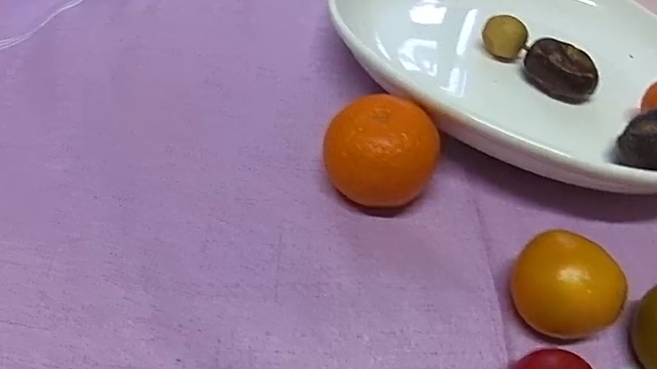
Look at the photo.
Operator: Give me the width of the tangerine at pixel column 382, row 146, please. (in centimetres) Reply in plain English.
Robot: From the image, the width of the tangerine at pixel column 382, row 146 is estimated at 4.3 centimetres.
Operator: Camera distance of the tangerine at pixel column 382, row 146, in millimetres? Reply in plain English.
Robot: Relative to the camera, the tangerine at pixel column 382, row 146 sits at a depth of 172 millimetres.
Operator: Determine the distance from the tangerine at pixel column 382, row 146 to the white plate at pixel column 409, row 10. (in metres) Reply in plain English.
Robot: The distance from the tangerine at pixel column 382, row 146 to the white plate at pixel column 409, row 10 is 0.158 metres.
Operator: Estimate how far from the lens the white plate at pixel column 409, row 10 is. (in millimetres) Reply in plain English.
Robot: Seen from the camera, the white plate at pixel column 409, row 10 lies at a depth of 278 millimetres.
